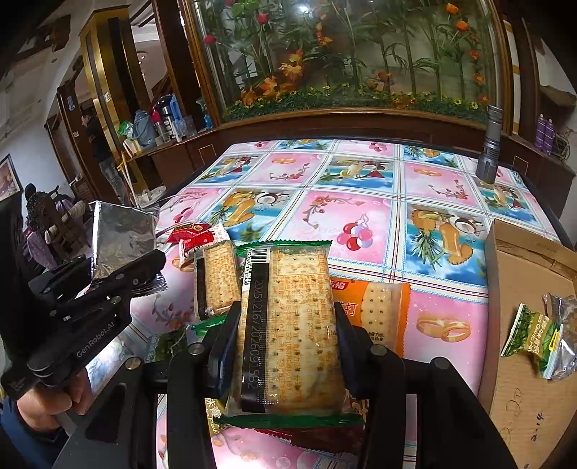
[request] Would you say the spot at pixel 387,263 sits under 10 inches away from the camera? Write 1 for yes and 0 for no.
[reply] 1
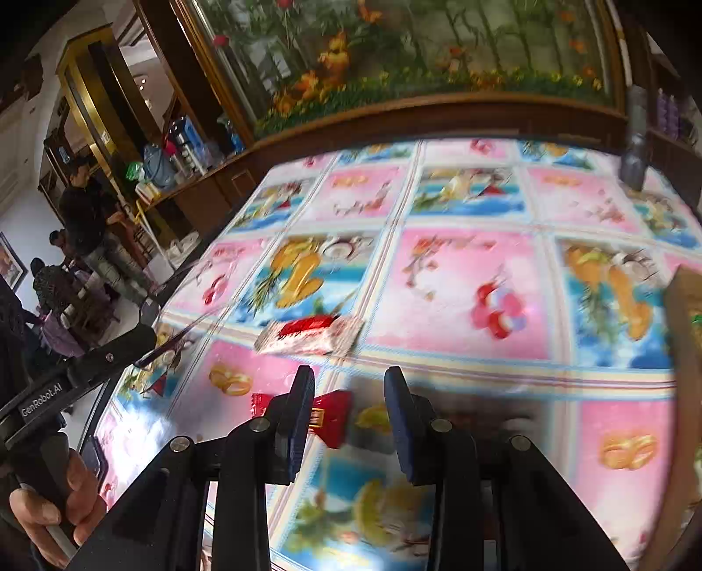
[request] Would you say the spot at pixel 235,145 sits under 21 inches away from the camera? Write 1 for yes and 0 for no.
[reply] 0
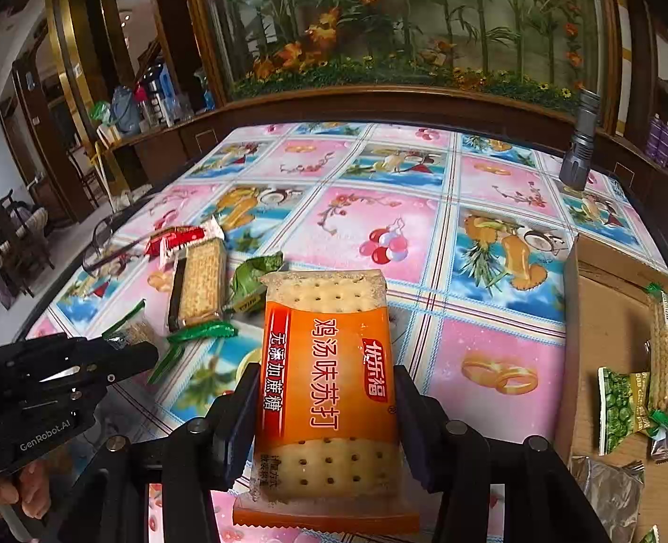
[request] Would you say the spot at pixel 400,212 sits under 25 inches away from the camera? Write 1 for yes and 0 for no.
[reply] 1
